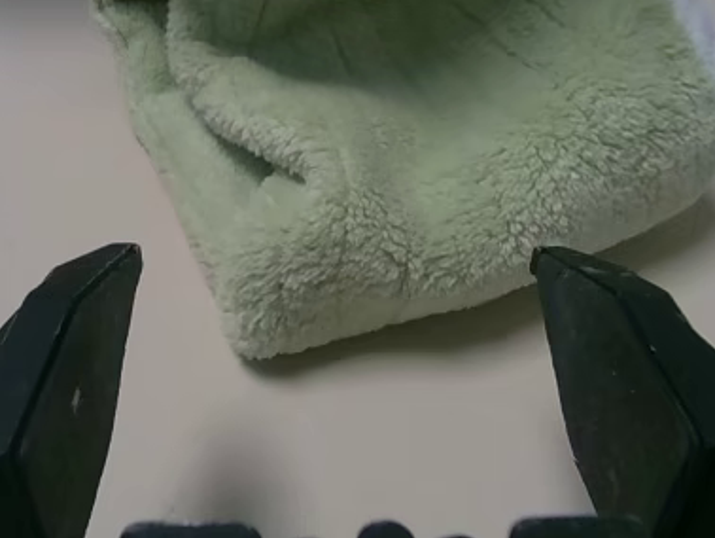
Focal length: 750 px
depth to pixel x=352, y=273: 15 cm
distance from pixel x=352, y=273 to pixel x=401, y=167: 3 cm
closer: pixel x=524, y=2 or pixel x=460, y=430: Pixel x=460, y=430
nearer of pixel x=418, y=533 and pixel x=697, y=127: Pixel x=418, y=533
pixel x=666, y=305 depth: 10 cm
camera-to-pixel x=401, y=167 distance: 17 cm
